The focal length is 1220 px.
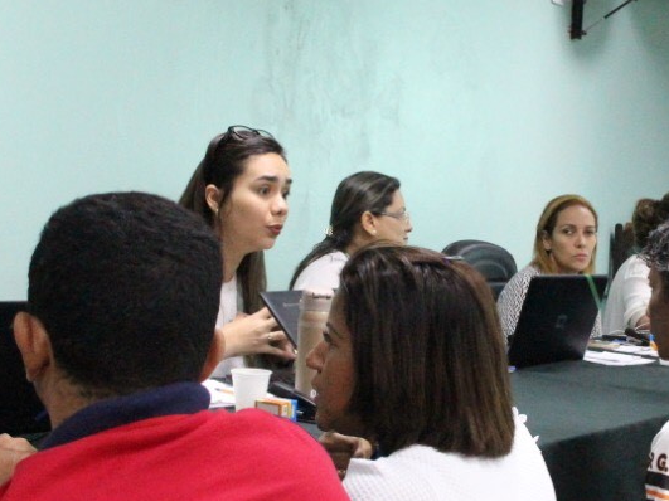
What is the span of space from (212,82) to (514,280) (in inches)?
45.7

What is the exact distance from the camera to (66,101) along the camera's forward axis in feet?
11.5

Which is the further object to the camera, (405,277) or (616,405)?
(616,405)

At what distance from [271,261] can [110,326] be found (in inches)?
126

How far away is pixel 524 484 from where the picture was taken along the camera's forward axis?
137 centimetres

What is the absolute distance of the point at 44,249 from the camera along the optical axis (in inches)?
43.1

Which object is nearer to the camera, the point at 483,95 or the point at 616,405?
the point at 616,405

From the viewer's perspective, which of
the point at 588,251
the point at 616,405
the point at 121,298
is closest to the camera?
the point at 121,298

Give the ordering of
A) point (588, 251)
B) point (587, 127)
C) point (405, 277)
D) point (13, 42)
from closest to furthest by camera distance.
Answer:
point (405, 277) → point (13, 42) → point (588, 251) → point (587, 127)

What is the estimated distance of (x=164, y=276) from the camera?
3.53 feet

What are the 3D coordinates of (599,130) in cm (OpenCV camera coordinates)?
(129, -59, 588)

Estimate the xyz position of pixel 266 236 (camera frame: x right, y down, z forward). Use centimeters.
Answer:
(-16, -3, 288)

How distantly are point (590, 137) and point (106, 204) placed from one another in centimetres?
496

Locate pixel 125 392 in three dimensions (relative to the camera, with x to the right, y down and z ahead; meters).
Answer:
(-0.18, 0.12, 1.08)

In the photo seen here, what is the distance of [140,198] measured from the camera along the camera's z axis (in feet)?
3.69

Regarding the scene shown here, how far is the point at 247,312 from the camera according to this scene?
2.91 m

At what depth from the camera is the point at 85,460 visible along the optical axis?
965 mm

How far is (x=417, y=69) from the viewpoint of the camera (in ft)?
15.5

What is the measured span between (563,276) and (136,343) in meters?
2.08

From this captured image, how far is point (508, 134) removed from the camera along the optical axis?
17.2ft

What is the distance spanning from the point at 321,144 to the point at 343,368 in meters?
2.97

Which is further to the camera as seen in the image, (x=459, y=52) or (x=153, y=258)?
(x=459, y=52)

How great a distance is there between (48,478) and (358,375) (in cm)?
51
